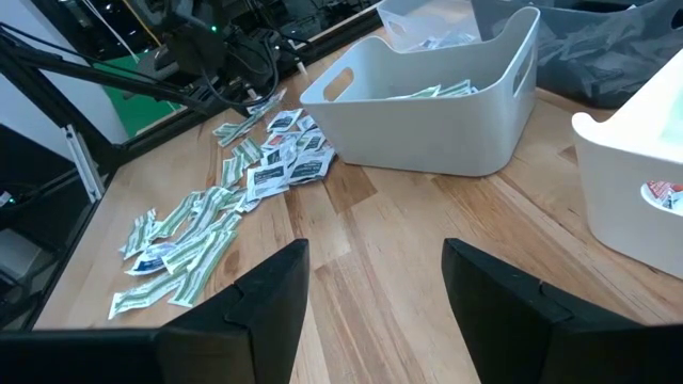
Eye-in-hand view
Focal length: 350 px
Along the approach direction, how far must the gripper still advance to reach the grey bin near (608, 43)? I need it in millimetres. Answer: 191 millimetres
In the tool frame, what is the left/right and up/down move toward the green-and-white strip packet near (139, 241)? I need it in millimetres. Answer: 269 millimetres left, 151 millimetres down
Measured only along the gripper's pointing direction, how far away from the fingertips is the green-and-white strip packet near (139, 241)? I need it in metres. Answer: 0.279 metres
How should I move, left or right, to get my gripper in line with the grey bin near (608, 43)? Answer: right
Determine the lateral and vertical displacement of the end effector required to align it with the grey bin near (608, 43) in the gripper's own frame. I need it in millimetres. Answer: 191 millimetres right, 71 millimetres up
